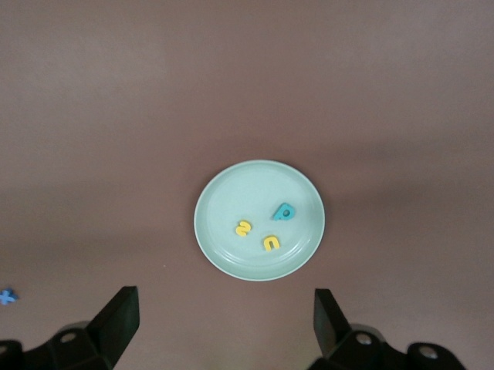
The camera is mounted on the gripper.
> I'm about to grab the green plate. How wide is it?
7.7 in
